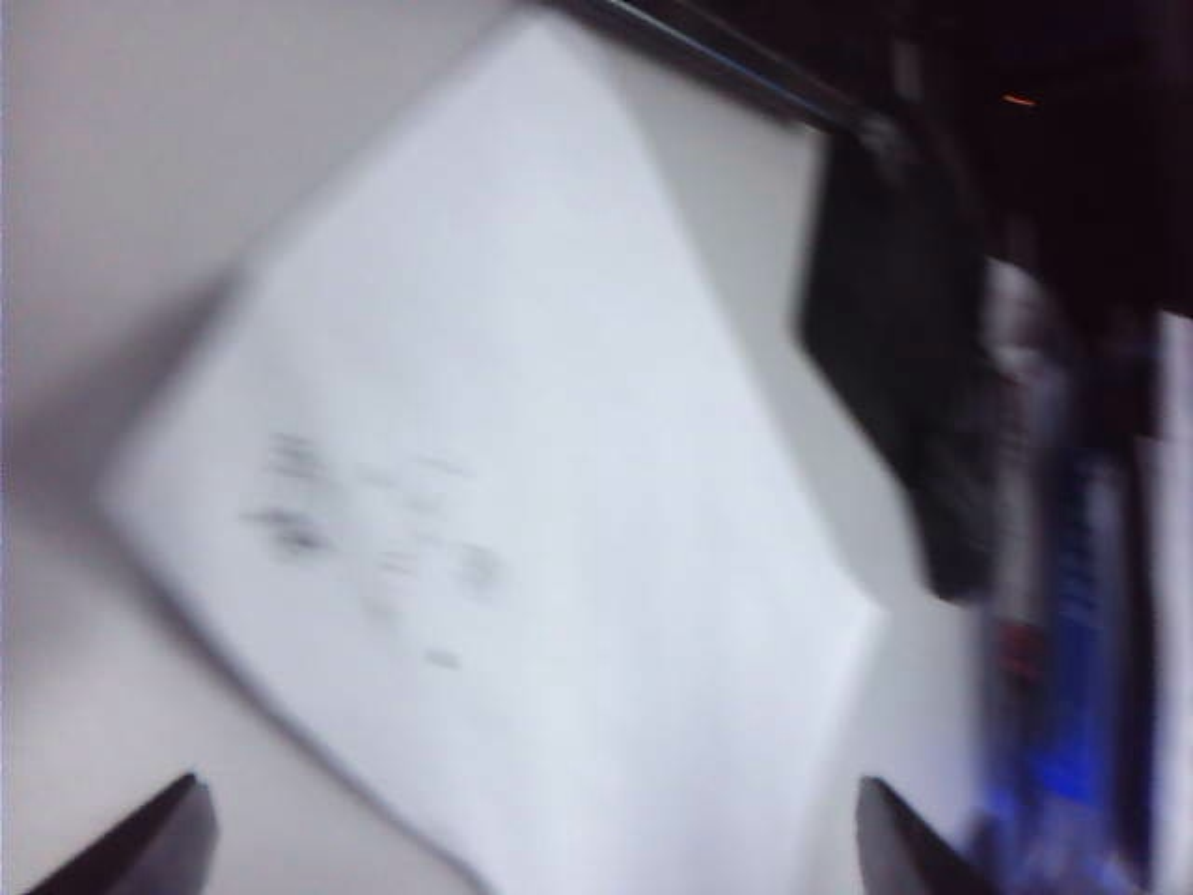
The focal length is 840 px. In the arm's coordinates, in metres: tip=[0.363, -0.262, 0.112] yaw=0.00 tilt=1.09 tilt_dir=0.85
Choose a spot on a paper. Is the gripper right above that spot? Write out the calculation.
Paper: pixel (466, 485)
Where the gripper would land: (157, 727)
Offset right in the picture ≈ 0.066 m
Offset up in the picture ≈ 0.053 m
Picture right, in the arm's axes = (cos(yaw), sin(yaw)) = (cos(0.00), sin(0.00)) = (1.000, 0.000)
Picture up, in the arm's axes = (-sin(yaw), cos(yaw)) = (0.000, 1.000)
Move = offset right · picture right + offset up · picture up = 0.066 · (1.000, 0.000) + 0.053 · (0.000, 1.000) = (0.066, 0.053) m
Target = tip + move = (0.363, -0.262) + (0.066, 0.053) = (0.429, -0.209) m
Length of the move = √(0.066² + 0.053²) = 0.085 m
Lined up (within 0.02 m)? 0.085 ≥ 0.02, so no
